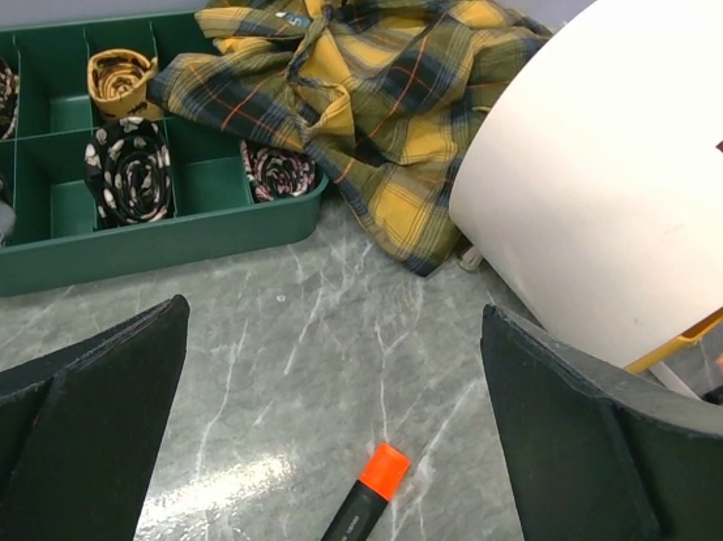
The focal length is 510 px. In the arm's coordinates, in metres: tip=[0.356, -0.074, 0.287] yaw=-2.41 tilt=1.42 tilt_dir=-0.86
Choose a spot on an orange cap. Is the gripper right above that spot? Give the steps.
Orange cap: pixel (383, 475)
Going straight down, the gripper lands at: (314, 461)
Offset right in the picture ≈ 0.050 m
Offset up in the picture ≈ -0.010 m
Picture right, in the arm's axes = (cos(yaw), sin(yaw)) = (cos(-2.41), sin(-2.41)) = (-0.744, -0.668)
Picture up, in the arm's axes = (-sin(yaw), cos(yaw)) = (0.668, -0.744)
Move = offset right * picture right + offset up * picture up = 0.050 * (-0.744, -0.668) + (-0.010) * (0.668, -0.744) = (-0.044, -0.026) m
Goal = tip + move = (0.356, -0.074) + (-0.044, -0.026) = (0.312, -0.100) m
Length of the move = sqrt((-0.044)^2 + (-0.026)^2) = 0.051 m
Lined up (within 0.02 m)? 0.051 >= 0.02, so no
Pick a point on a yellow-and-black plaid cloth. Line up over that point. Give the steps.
Yellow-and-black plaid cloth: pixel (371, 73)
Going straight down, the gripper lands at: (314, 461)
Offset right in the picture ≈ 0.032 m
Offset up in the picture ≈ 0.296 m
Picture right, in the arm's axes = (cos(yaw), sin(yaw)) = (cos(-2.41), sin(-2.41)) = (-0.744, -0.668)
Picture up, in the arm's axes = (-sin(yaw), cos(yaw)) = (0.668, -0.744)
Move = offset right * picture right + offset up * picture up = 0.032 * (-0.744, -0.668) + 0.296 * (0.668, -0.744) = (0.174, -0.242) m
Goal = tip + move = (0.356, -0.074) + (0.174, -0.242) = (0.530, -0.316) m
Length of the move = sqrt(0.174^2 + (-0.242)^2) = 0.298 m
Lined up before the move (within 0.02 m)? 0.298 >= 0.02, so no
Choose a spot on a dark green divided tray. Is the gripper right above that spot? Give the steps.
Dark green divided tray: pixel (58, 249)
Going straight down, the gripper lands at: (314, 461)
Offset right in the picture ≈ -0.194 m
Offset up in the picture ≈ 0.127 m
Picture right, in the arm's axes = (cos(yaw), sin(yaw)) = (cos(-2.41), sin(-2.41)) = (-0.744, -0.668)
Picture up, in the arm's axes = (-sin(yaw), cos(yaw)) = (0.668, -0.744)
Move = offset right * picture right + offset up * picture up = -0.194 * (-0.744, -0.668) + 0.127 * (0.668, -0.744) = (0.229, 0.035) m
Goal = tip + move = (0.356, -0.074) + (0.229, 0.035) = (0.585, -0.039) m
Length of the move = sqrt(0.229^2 + 0.035^2) = 0.232 m
Lined up (within 0.02 m)? 0.232 >= 0.02, so no
